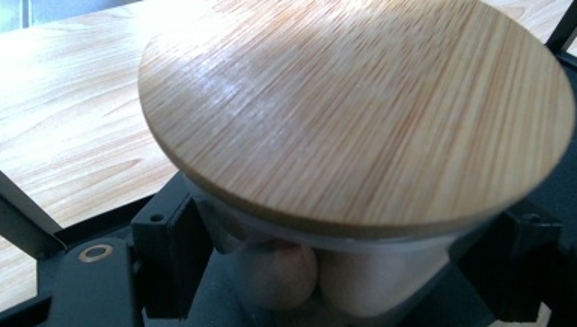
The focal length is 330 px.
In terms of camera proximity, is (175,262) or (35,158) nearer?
(175,262)

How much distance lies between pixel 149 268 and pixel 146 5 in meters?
0.29

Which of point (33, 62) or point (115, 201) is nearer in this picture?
point (115, 201)

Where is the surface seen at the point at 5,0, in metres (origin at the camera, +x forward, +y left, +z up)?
(1.326, 1.129, 0.650)

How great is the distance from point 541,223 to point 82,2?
65.78 inches

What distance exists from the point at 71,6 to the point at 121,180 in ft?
4.92

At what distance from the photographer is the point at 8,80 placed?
0.23 metres

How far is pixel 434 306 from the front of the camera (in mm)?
120

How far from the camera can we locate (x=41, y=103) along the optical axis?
0.21m

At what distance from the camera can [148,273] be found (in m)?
0.07

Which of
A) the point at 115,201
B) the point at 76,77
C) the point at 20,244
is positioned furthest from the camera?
the point at 76,77

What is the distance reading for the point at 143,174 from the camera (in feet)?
0.58

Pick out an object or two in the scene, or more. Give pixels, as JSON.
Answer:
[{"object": "clear glass jar", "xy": [354, 100]}]

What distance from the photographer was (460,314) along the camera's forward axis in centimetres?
11.8

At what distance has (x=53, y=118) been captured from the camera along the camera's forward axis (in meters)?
0.21

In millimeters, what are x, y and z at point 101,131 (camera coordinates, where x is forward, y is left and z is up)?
(198, 112, 19)

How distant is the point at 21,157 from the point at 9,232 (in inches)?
3.82

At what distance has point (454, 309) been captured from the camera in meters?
0.12
